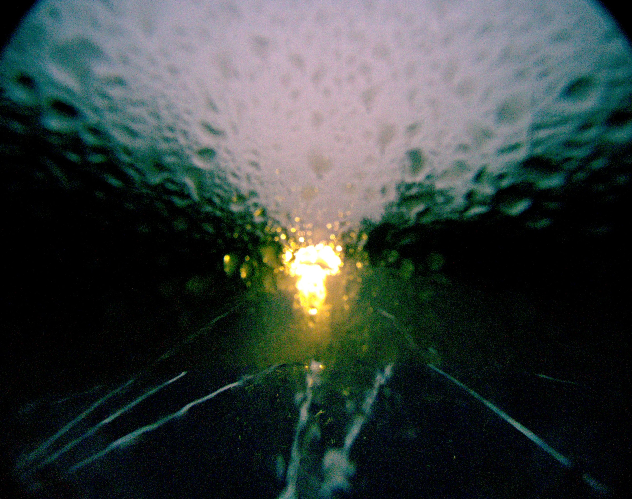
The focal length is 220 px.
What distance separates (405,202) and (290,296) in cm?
2770

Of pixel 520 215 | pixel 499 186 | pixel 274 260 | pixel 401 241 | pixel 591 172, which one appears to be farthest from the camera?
pixel 274 260

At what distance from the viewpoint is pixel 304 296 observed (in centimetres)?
791

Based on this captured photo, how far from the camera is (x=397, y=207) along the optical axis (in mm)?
32694

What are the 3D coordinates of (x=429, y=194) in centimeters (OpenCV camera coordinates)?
(1488, -762, 2950)

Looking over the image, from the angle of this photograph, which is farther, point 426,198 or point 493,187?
point 426,198

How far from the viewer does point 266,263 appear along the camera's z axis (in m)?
34.2

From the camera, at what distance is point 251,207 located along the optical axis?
62301 millimetres

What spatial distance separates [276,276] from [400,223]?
21287 mm

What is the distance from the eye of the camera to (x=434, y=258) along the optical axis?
1758cm

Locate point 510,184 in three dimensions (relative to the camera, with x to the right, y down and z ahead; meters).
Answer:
(10.42, -3.63, 11.94)

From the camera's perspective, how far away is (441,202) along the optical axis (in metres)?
31.5

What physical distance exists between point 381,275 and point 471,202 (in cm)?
787

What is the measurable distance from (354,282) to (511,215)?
385 inches

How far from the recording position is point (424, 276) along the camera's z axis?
12.5 meters

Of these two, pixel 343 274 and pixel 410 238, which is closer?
pixel 343 274

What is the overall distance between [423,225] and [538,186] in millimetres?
15046

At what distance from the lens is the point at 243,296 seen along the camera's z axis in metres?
8.50

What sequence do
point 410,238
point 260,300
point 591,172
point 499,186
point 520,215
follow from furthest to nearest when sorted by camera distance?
point 410,238
point 499,186
point 520,215
point 591,172
point 260,300

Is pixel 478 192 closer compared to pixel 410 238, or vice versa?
pixel 478 192

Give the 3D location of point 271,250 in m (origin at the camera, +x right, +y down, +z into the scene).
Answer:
(-8.95, -0.36, 42.86)

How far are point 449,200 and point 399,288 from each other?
89.7ft

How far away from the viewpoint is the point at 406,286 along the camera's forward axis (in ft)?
31.3
